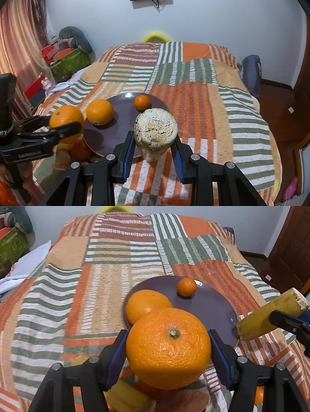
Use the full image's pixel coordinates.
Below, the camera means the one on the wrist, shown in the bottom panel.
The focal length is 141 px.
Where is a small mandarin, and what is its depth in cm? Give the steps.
Position in the image: (187, 287)
Opposite edges: (176, 287), (197, 287)
Apparent size = 197 - 176 = 21 px
Physical size ≈ 3.8 cm
Distance = focal length × physical size / apparent size = 141 × 3.8 / 21 = 25.5 cm
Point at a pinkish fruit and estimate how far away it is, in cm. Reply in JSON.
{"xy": [168, 411], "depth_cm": 11.0}
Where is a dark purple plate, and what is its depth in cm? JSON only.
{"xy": [209, 306], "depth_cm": 25.2}
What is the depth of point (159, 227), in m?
0.446
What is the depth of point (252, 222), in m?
1.328
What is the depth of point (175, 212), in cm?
112.6
